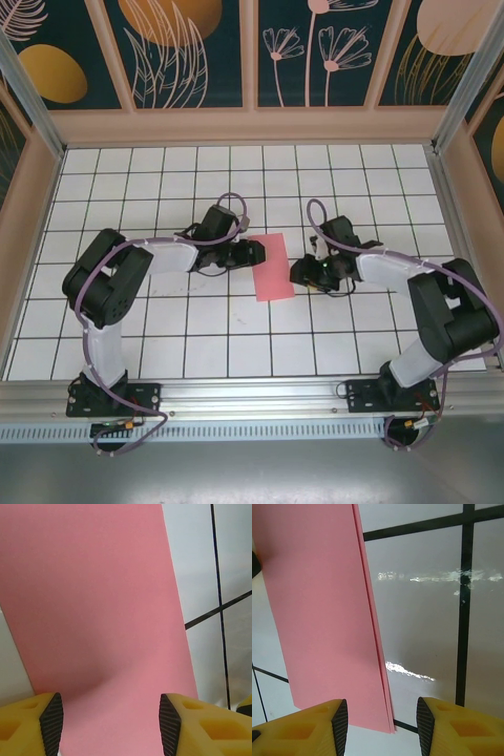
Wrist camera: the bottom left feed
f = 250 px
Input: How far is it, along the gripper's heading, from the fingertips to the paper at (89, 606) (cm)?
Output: 2.7
